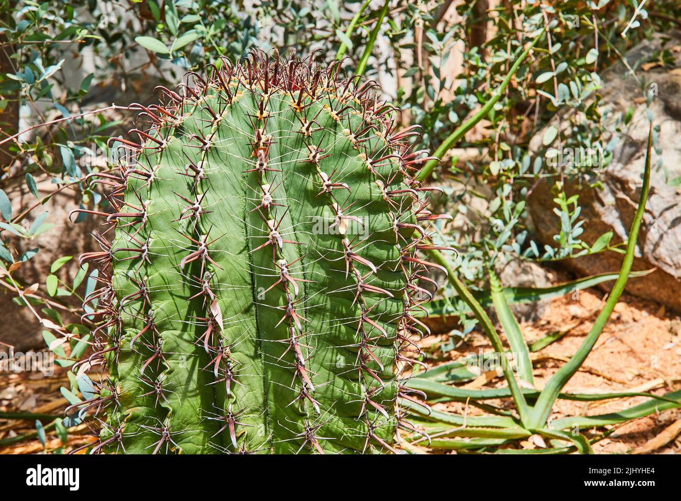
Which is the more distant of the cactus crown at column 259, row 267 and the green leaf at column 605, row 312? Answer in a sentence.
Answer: Of the cactus crown at column 259, row 267 and the green leaf at column 605, row 312, the more distant from the viewpoint is the green leaf.
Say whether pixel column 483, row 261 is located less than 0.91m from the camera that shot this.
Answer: No
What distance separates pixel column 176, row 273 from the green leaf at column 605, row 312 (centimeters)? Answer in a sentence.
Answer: From pixel column 176, row 273 to the green leaf at column 605, row 312 it is 53.2cm.
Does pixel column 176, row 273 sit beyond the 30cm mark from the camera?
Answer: Yes
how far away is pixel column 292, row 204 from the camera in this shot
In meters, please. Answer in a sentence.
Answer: Pixel column 292, row 204 lies at roughly 0.760m from the camera.
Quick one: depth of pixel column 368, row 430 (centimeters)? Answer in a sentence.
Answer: From the viewpoint of this photo, pixel column 368, row 430 is 78.1cm away.
